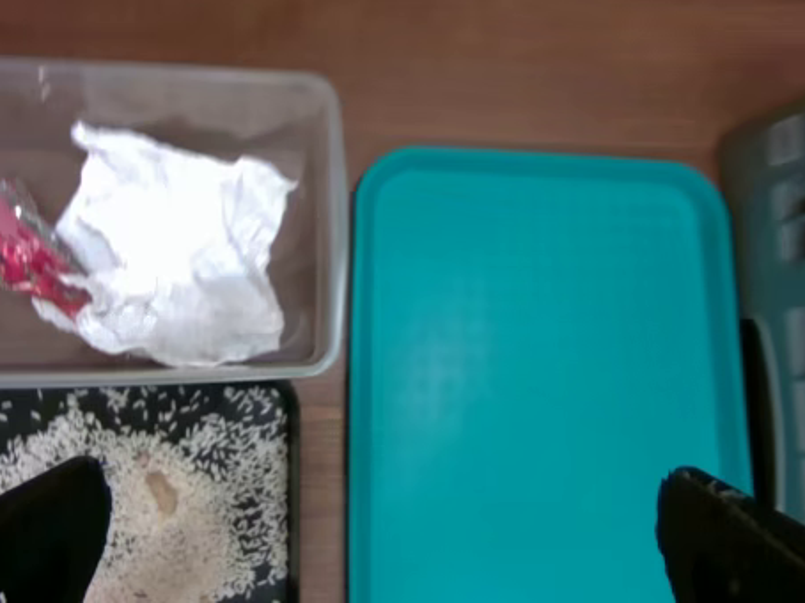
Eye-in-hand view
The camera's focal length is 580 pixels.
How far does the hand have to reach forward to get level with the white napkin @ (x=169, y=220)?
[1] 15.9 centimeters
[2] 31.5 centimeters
2
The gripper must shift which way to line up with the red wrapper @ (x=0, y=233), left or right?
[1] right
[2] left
2
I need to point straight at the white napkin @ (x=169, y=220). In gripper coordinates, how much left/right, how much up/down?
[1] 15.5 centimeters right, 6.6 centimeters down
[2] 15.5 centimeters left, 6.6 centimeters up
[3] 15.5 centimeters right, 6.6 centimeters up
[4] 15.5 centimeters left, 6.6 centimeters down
4
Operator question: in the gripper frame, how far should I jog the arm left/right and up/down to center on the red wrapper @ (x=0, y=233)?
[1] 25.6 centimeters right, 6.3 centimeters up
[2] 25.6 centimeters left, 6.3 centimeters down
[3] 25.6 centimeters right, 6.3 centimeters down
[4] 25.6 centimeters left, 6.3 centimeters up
2
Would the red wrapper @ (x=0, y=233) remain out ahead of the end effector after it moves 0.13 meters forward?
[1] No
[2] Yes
2
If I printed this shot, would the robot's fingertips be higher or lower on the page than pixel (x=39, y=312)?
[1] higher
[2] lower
2
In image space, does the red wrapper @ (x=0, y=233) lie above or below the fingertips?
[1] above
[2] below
1
